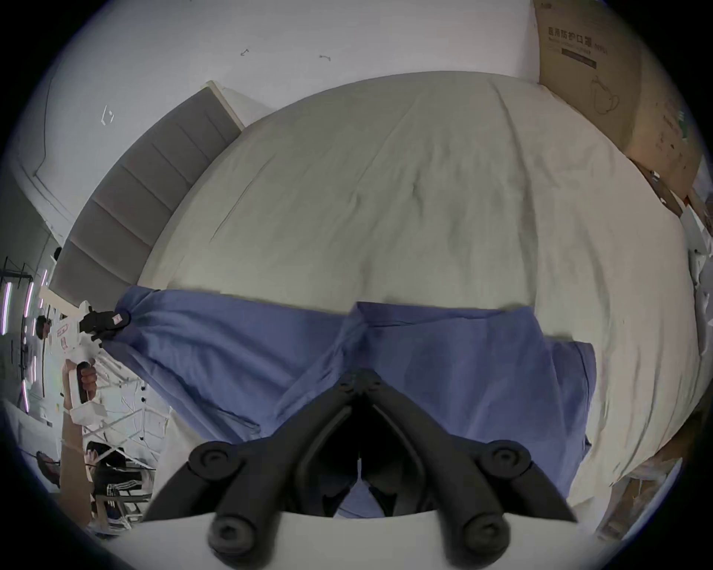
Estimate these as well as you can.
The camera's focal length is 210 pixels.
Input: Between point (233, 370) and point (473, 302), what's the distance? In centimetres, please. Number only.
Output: 23.3
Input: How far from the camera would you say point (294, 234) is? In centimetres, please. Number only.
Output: 25.0
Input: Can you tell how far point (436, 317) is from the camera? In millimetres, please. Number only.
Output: 156
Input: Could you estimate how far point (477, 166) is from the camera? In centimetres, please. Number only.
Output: 21.3
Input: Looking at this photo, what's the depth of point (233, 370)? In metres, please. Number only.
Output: 0.182
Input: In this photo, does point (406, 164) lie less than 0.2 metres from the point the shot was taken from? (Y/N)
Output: N
